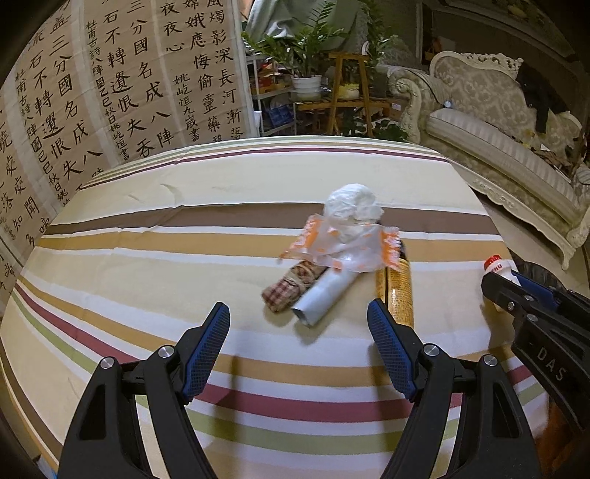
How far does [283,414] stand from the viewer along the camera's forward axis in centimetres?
9.5

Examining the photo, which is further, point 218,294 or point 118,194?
point 118,194

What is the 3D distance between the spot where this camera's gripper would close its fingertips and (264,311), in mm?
23

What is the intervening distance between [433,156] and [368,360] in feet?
0.997

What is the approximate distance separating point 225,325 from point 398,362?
0.082 meters

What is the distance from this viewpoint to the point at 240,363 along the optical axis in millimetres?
115

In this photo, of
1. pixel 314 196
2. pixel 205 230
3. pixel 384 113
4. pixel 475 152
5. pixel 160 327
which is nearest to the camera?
pixel 160 327

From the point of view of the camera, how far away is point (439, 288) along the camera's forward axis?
136 millimetres

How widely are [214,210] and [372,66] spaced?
1188 mm

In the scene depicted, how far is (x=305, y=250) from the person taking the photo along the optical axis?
0.446ft

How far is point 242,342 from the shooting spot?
0.407 feet

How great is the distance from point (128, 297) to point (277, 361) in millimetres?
133

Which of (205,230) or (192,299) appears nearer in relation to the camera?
(192,299)

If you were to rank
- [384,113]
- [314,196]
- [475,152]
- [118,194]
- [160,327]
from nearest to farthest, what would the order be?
[160,327] → [314,196] → [118,194] → [475,152] → [384,113]

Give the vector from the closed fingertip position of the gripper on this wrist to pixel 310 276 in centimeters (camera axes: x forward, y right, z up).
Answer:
(0.7, 0.8, 1.7)

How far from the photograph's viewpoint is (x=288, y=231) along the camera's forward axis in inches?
7.16

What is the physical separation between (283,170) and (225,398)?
8.92 inches

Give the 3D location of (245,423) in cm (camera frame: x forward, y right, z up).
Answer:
(9.1, -2.8, -9.4)

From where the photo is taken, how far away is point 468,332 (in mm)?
111

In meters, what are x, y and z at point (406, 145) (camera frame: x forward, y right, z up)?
(0.295, 0.168, 0.158)

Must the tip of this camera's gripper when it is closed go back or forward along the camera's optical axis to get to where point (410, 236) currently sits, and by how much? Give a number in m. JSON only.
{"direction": "forward", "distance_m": 0.040}

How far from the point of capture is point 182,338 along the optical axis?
80 mm

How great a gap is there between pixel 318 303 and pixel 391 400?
7.1 centimetres

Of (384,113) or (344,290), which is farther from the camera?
(384,113)

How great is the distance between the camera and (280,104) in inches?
45.50

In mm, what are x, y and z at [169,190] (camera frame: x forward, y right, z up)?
(244, -161, 72)

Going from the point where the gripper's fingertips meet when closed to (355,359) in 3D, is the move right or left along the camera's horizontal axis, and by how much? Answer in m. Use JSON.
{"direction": "right", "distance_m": 0.033}
